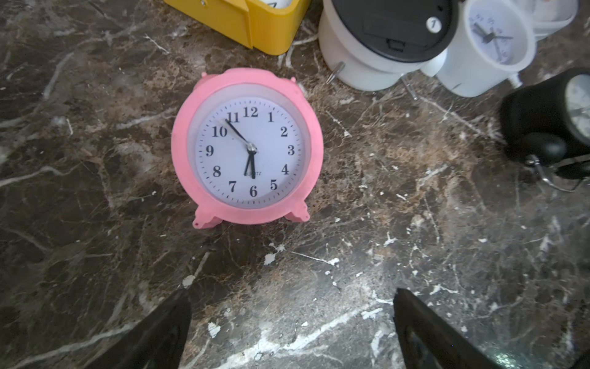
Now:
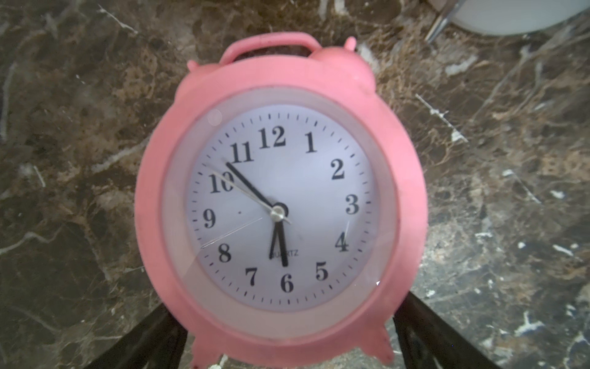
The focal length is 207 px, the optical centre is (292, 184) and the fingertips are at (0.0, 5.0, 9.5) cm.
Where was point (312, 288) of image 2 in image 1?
[268, 194]
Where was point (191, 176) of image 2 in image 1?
[201, 126]
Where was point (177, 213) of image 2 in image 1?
[192, 145]
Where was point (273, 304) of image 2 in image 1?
[244, 203]
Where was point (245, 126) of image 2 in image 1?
[236, 104]
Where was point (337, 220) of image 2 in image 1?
[283, 157]
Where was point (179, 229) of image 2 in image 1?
[191, 154]
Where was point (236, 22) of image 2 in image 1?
[231, 60]
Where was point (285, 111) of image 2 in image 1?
[258, 100]
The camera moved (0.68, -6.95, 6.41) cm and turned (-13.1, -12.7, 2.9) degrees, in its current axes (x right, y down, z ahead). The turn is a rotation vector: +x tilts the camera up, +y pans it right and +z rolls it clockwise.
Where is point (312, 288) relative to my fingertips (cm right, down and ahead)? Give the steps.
Same point in image 1: (268, 194)
Lens distortion: small
With the camera's turn undone = (268, 194) rotated by (13.1, 12.7, -2.9) degrees = (314, 146)
Parallax in y = 146 - 288 = -142 px
Pixels from centre = 146 - 184 = -38 px
Depth = (focal length * move down - pixels from centre * move ahead) / parallax = (207 * (-6.95) - (-38) * 6.41) / (-142) = (-1438.65 - (-243.58)) / (-142) = -1195.07 / (-142) = 8.4 cm
Right of the camera: about 0.8 cm
Down from the camera: about 4.0 cm
Offset = (right, down, depth) - fingertips = (0.8, 4.0, 8.4) - (0.0, 5.0, 9.5) = (0.8, -1.0, -1.1) cm
Would closing now pinch that exact spot? maybe
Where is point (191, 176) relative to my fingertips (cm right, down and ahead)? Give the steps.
Same point in image 1: (201, 126)
Lens distortion: small
With the camera's turn undone = (201, 126) rotated by (13.1, 12.7, -2.9) degrees = (242, 81)
Parallax in y = 81 - 176 = -95 px
Pixels from centre = 81 - 184 = -103 px
Depth = (focal length * move down - pixels from centre * move ahead) / parallax = (207 * (-6.95) - (-103) * 6.41) / (-95) = (-1438.65 - (-660.23)) / (-95) = -778.42 / (-95) = 8.2 cm
Right of the camera = (x - centre x) * depth / focal length = (191 - 292) * 8.2 / 207 = -4.0 cm
Down from the camera = (y - centre y) * depth / focal length = (176 - 184) * 8.2 / 207 = -0.3 cm
Offset = (right, down, depth) - fingertips = (-4.0, -0.3, 8.2) - (0.0, 5.0, 9.5) = (-4.0, -5.3, -1.3) cm
Would closing now pinch that exact spot? no
